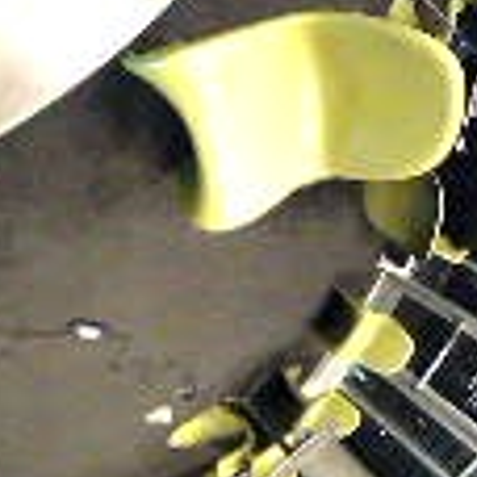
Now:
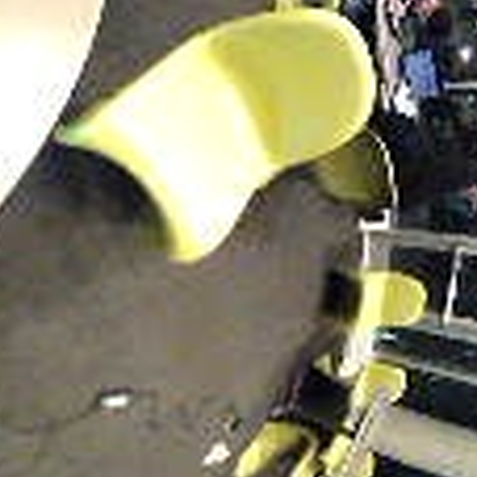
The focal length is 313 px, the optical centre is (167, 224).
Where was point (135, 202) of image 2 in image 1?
[178, 154]
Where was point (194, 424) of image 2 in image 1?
[151, 380]
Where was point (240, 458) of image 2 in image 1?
[180, 426]
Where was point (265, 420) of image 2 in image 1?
[216, 402]
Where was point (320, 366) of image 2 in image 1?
[287, 375]
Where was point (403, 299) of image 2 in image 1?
[390, 348]
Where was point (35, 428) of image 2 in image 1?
[5, 330]
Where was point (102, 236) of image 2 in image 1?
[134, 175]
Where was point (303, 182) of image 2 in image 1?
[347, 196]
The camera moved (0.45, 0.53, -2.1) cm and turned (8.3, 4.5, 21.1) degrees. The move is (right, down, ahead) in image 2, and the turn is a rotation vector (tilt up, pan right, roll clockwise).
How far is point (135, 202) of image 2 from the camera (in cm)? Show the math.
Same point in image 1: (178, 154)
Lens distortion: small
With the camera's turn undone = (178, 154) rotated by (-8.3, -4.5, -21.1) degrees = (137, 204)
Shift in x = 137 - 135 = 2 px, too small to triangulate
Estimated depth: about 125.7 cm
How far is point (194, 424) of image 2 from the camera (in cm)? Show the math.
Same point in image 1: (151, 380)
Lens distortion: too large to triangulate
Estimated depth: about 160.1 cm
